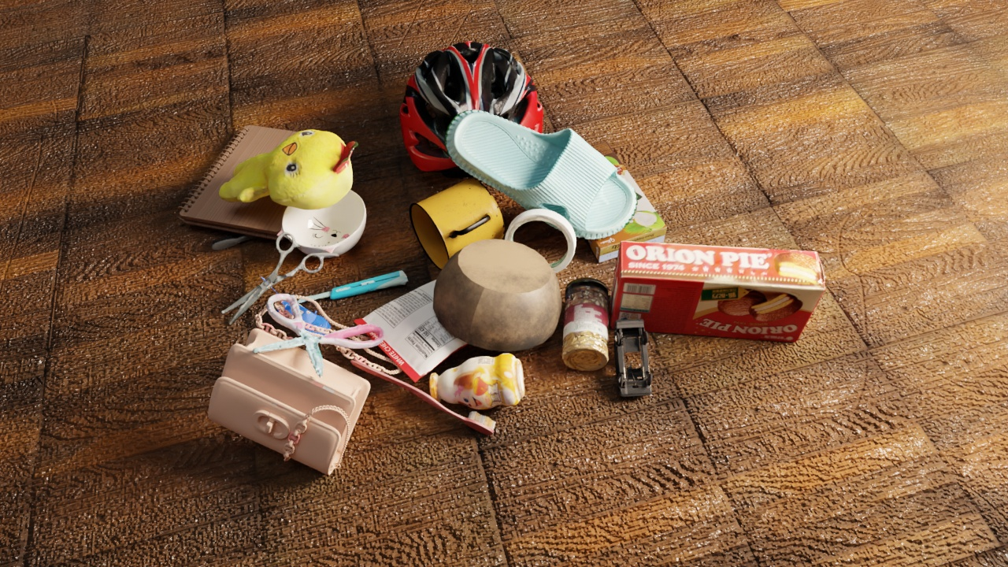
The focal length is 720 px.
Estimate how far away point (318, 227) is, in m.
0.985
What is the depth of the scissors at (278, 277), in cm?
94.8
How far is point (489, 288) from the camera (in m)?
0.860
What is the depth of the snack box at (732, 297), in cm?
88.8
